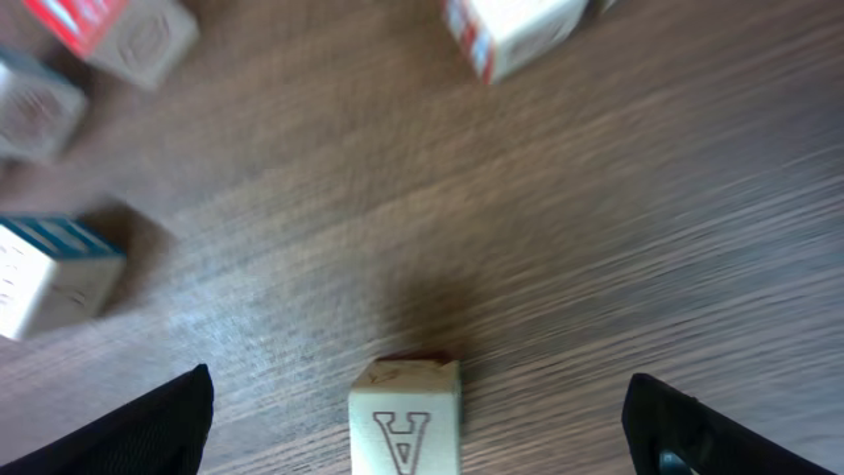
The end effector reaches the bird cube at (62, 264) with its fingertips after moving 11.4 centimeters left, 0.6 centimeters up and 4.7 centimeters forward.
